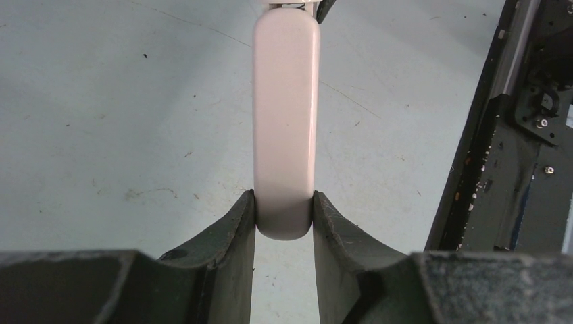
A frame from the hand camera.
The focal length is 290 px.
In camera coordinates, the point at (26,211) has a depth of 220 millimetres.
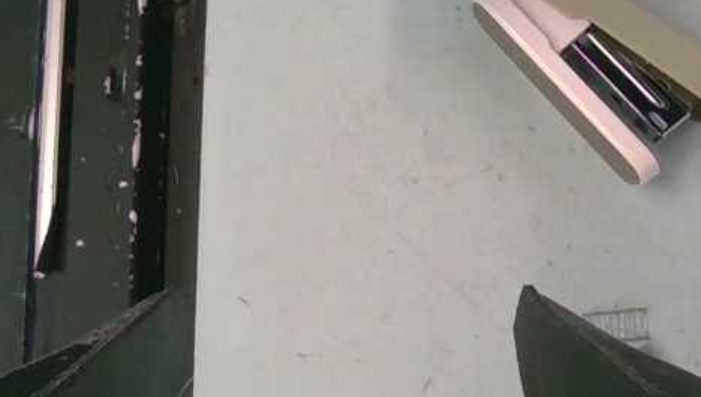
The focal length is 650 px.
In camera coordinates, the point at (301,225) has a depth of 307 millimetres.
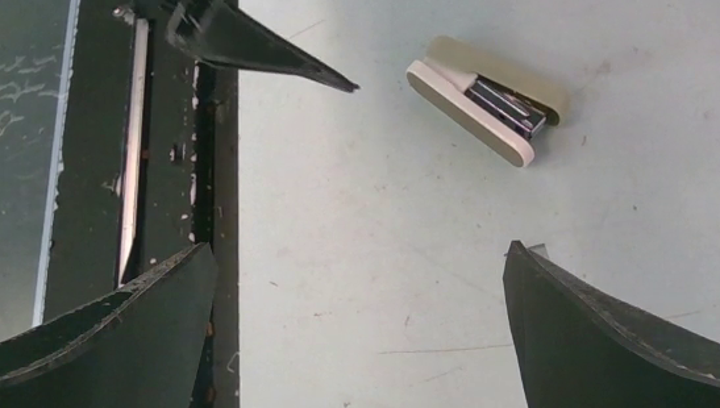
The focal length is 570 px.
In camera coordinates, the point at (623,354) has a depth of 82 millimetres.
